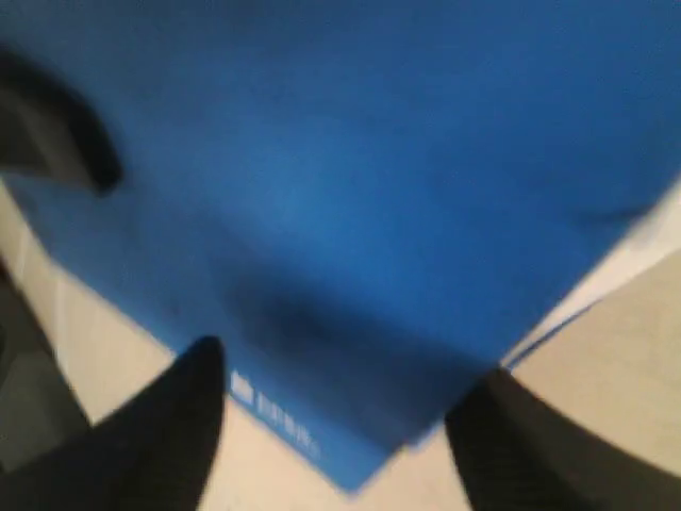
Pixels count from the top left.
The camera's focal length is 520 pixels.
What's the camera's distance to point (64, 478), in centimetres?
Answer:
6.4cm
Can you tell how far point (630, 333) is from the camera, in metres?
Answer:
0.141m
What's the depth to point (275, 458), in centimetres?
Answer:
23.1cm
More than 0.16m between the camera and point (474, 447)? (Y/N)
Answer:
N
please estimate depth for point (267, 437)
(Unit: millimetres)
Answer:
234mm
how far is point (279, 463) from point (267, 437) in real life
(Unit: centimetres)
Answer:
1.2cm
